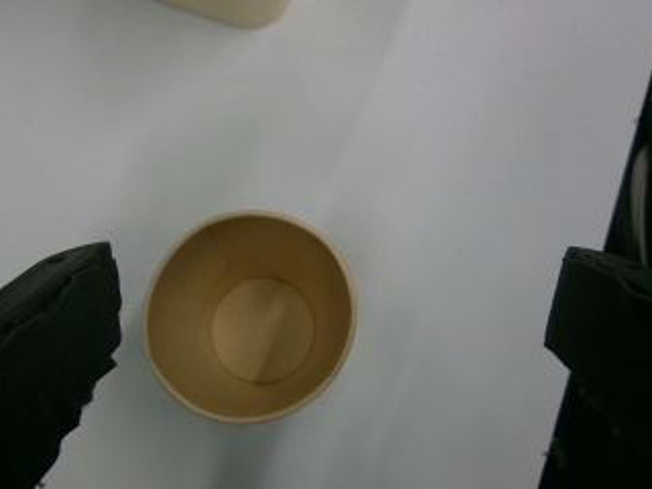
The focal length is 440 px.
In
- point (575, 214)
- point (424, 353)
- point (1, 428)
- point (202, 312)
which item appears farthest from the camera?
point (575, 214)

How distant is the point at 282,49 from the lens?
0.27m

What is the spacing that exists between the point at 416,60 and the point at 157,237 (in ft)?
0.61

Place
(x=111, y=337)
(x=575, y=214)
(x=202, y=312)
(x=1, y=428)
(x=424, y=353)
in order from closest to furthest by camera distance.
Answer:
(x=1, y=428), (x=111, y=337), (x=202, y=312), (x=424, y=353), (x=575, y=214)

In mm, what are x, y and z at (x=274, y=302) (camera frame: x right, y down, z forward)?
(-27, 30, 229)

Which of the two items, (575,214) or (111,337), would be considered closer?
(111,337)

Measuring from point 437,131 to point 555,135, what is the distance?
0.07 m

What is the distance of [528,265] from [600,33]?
6.43 inches

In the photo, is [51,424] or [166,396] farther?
[166,396]

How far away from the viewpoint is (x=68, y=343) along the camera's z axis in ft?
0.23

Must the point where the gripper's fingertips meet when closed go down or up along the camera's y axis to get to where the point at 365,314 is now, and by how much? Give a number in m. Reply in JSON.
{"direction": "down", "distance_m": 0.030}

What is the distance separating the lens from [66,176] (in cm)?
23.8

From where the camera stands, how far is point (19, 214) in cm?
23.0

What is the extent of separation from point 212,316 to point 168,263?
7.8 cm

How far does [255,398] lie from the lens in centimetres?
18.2

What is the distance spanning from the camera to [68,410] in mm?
69

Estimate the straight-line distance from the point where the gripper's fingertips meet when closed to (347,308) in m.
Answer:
0.04

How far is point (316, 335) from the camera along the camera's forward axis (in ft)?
0.73

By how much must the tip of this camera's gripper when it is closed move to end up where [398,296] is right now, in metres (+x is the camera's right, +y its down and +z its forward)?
(0.036, 0.021, 0.124)

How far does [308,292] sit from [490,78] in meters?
0.17

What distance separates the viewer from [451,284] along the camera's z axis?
0.24 meters

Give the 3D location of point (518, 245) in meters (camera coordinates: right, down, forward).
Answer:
(0.104, 0.001, 0.249)

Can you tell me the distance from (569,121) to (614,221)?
0.06 m

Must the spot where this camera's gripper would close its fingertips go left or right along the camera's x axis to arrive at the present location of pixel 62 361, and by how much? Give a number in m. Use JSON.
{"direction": "left", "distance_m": 0.044}

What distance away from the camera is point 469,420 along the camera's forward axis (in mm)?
224

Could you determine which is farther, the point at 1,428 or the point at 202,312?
the point at 202,312

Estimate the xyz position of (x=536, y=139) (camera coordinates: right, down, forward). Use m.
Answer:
(0.122, -0.061, 0.267)
